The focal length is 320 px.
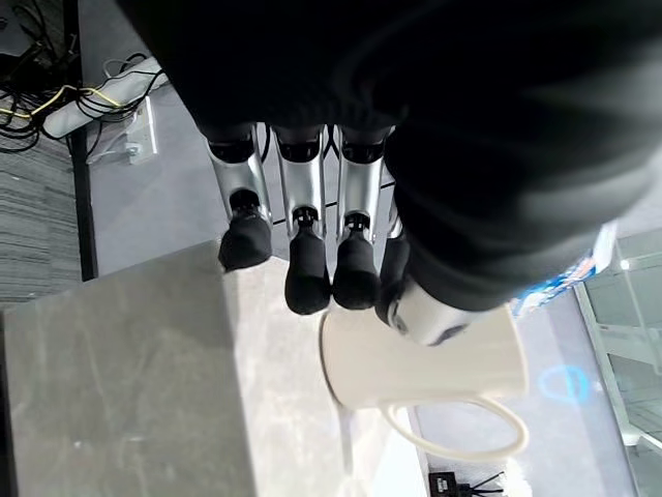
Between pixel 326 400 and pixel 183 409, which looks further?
pixel 326 400

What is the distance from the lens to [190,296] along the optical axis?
17.0 cm

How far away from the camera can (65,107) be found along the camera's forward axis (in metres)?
0.74

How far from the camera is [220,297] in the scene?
16.6 cm

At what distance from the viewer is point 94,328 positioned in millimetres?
184

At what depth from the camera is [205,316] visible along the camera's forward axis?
0.550 ft

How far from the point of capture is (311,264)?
0.14 metres

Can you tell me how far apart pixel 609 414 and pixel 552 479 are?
144 millimetres

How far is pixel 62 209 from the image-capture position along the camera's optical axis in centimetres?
77.2

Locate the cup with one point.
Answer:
(414, 362)

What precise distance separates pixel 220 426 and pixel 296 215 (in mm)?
109

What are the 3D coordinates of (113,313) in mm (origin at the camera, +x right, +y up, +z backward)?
(-126, -25, -182)

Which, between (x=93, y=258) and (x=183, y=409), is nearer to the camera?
(x=183, y=409)

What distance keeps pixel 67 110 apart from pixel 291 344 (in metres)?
0.90

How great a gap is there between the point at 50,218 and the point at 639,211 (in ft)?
3.83

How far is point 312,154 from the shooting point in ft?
0.46

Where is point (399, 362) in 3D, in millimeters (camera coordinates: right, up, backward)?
(47, -72, -244)

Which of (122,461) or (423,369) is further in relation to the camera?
(423,369)
